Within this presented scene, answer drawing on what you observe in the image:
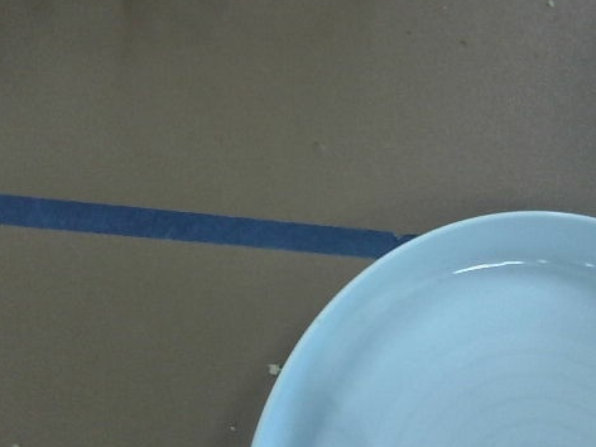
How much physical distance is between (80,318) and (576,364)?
0.517 ft

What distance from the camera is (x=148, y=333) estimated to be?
182 millimetres

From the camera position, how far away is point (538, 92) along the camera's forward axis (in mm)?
222

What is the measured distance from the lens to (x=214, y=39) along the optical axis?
21.1 cm

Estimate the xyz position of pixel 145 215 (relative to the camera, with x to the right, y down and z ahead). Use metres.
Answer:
(-0.050, -0.003, 0.192)

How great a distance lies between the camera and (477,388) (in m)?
0.184

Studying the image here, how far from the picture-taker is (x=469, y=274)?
19.1cm

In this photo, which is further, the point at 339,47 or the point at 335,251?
the point at 339,47

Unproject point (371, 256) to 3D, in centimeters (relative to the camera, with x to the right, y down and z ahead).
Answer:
(2.5, 1.1, 19.7)

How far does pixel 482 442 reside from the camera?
18.1 centimetres

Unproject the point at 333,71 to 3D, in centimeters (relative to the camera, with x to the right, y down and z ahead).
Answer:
(1.3, -5.6, 21.3)

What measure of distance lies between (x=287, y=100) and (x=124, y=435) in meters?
0.121

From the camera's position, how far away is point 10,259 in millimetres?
183

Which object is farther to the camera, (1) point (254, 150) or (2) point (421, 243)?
(1) point (254, 150)

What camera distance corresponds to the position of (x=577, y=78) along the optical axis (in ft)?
0.740

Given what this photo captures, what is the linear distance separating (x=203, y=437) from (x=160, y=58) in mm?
128

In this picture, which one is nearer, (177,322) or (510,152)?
(177,322)

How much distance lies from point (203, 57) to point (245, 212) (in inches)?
2.34

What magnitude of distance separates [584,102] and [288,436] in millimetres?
164

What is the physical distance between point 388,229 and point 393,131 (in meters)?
0.036

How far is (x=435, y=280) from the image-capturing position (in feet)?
0.616
